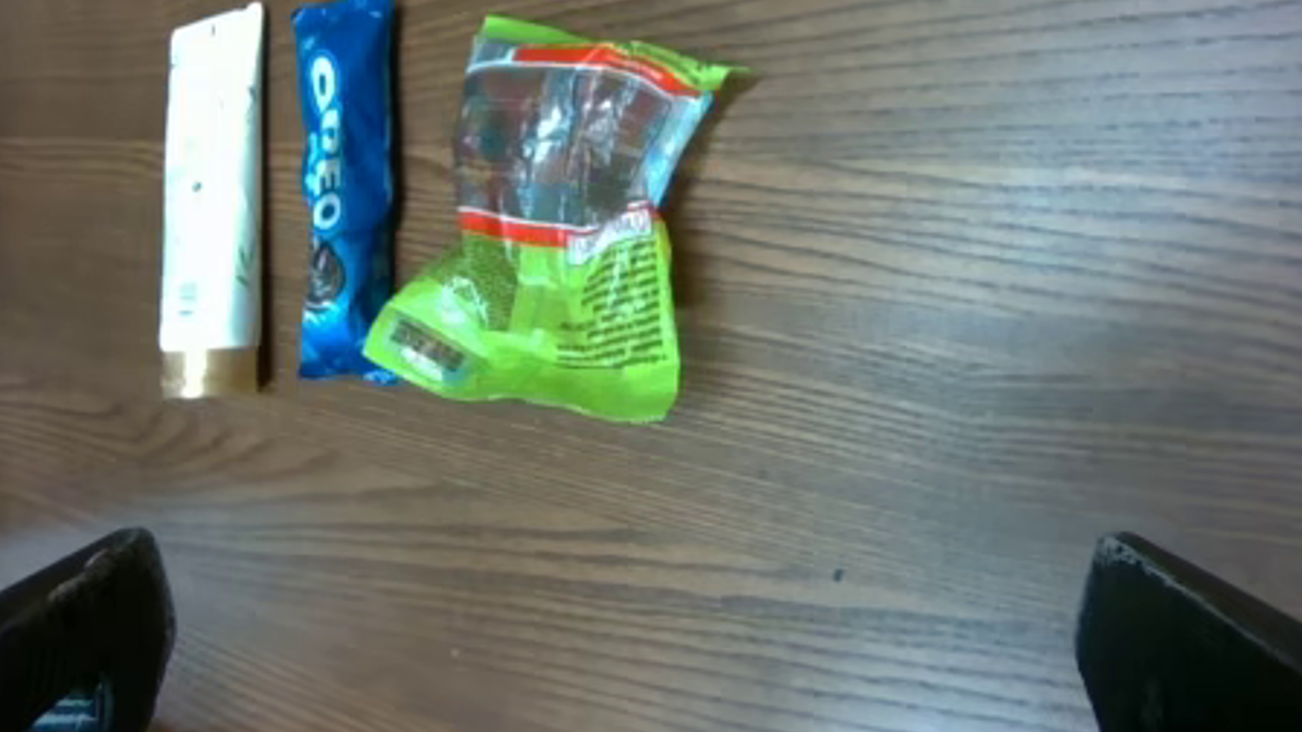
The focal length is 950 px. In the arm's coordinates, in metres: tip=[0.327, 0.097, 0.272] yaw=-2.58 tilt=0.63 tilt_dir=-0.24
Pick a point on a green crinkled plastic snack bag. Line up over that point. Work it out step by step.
Green crinkled plastic snack bag: pixel (533, 315)
Going straight down, the gripper lands at: (969, 337)
Offset right in the image ≈ -0.164 m
Offset up in the image ≈ 0.005 m
Image right, in the arm's axes = (cos(yaw), sin(yaw)) = (cos(-2.58), sin(-2.58)) = (-0.846, -0.533)
Image up, in the arm's axes = (-sin(yaw), cos(yaw)) = (0.533, -0.846)
Move = offset right × image right + offset up × image up = -0.164 × (-0.846, -0.533) + 0.005 × (0.533, -0.846) = (0.141, 0.083) m
New position = tip + move = (0.327, 0.097) + (0.141, 0.083) = (0.468, 0.180) m
Distance to move = √(0.141² + 0.083²) = 0.164 m
Lined up before moving (within 0.02 m)? 0.164 ≥ 0.02, so no
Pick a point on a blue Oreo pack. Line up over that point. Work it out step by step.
Blue Oreo pack: pixel (341, 27)
Going straight down, the gripper lands at: (969, 337)
Offset right in the image ≈ -0.290 m
Offset up in the image ≈ 0.140 m
Image right, in the arm's axes = (cos(yaw), sin(yaw)) = (cos(-2.58), sin(-2.58)) = (-0.846, -0.533)
Image up, in the arm's axes = (-sin(yaw), cos(yaw)) = (0.533, -0.846)
Move = offset right × image right + offset up × image up = -0.290 × (-0.846, -0.533) + 0.140 × (0.533, -0.846) = (0.320, 0.036) m
New position = tip + move = (0.327, 0.097) + (0.320, 0.036) = (0.647, 0.133) m
Distance to move = √(0.320² + 0.036²) = 0.322 m
Lined up before moving (within 0.02 m)? 0.322 ≥ 0.02, so no
